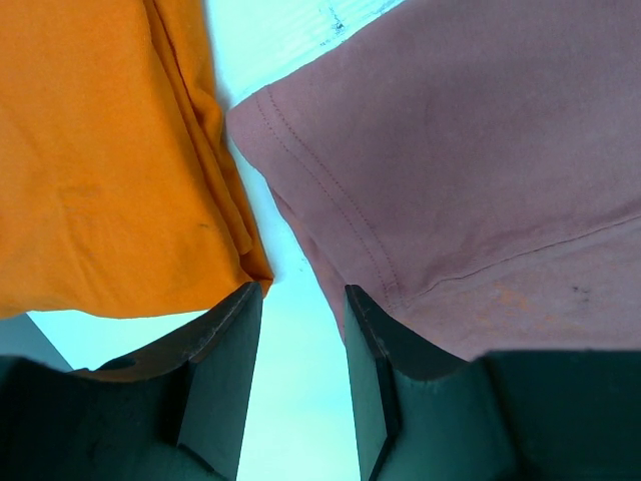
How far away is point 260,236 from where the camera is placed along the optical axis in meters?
0.202

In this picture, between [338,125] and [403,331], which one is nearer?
[403,331]

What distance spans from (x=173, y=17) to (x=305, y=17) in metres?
0.049

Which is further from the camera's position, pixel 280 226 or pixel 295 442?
pixel 295 442

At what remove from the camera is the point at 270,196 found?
19.0 centimetres

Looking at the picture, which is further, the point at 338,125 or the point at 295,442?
the point at 295,442

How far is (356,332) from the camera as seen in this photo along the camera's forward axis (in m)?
0.104

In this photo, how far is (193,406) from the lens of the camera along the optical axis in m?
0.068

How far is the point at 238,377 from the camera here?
10.9 centimetres

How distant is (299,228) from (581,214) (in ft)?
0.392

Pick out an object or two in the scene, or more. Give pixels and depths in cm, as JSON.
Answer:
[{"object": "orange t-shirt", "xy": [99, 150], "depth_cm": 17.7}]

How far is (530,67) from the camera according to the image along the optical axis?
138 millimetres

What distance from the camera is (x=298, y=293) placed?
213 millimetres

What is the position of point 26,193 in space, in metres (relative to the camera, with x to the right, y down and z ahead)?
(-0.156, -0.029, 0.208)

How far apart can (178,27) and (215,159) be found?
51mm

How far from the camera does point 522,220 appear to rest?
16.2 cm

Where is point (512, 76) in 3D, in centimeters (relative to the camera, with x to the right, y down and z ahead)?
(7.1, -6.2, 14.0)

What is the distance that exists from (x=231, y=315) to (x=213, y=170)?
0.270 ft
